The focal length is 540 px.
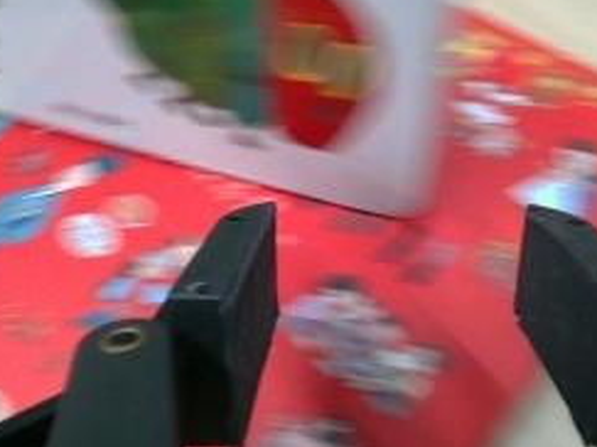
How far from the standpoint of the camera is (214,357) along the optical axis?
69mm

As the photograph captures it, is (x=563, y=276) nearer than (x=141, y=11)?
Yes

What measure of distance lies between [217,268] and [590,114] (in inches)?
5.13

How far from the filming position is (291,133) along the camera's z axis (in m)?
0.14

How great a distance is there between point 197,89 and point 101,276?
2.14 inches

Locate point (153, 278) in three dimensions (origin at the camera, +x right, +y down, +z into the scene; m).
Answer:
(-0.037, 0.014, 0.142)

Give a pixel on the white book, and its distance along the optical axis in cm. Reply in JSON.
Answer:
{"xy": [195, 45], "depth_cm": 12.9}

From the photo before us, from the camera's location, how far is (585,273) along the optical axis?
7.1cm

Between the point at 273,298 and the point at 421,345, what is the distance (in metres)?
0.04

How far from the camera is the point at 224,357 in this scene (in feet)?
0.23

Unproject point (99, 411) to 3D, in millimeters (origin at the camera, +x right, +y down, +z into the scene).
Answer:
(-19, 18, 55)

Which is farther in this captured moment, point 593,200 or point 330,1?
point 593,200

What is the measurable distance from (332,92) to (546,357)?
72mm

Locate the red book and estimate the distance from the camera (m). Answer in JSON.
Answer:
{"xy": [11, 241], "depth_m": 0.154}

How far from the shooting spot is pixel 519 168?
0.14 meters

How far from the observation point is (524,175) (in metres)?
0.14

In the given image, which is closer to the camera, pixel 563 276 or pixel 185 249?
pixel 563 276

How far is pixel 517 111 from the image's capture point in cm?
15.6

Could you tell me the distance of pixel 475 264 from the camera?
13.1cm
